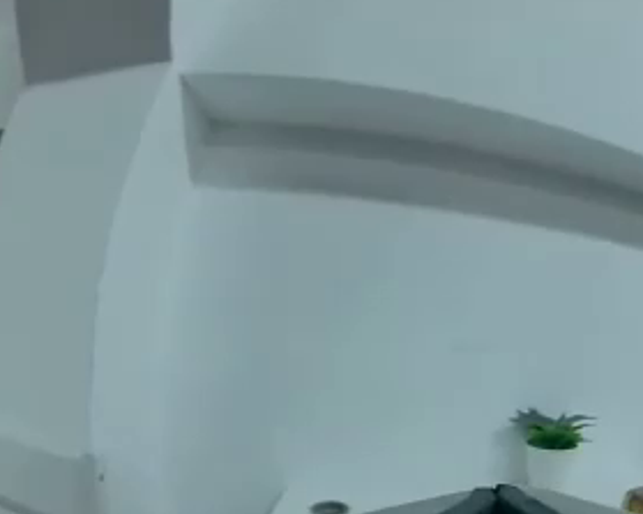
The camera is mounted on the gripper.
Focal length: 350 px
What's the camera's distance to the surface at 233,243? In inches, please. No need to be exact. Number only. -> 29
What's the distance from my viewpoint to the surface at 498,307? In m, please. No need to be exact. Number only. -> 0.64
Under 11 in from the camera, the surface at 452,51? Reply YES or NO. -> NO
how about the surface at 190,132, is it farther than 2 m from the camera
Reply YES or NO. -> NO
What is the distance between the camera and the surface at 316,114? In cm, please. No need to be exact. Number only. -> 74
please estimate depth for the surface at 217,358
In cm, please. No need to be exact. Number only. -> 69
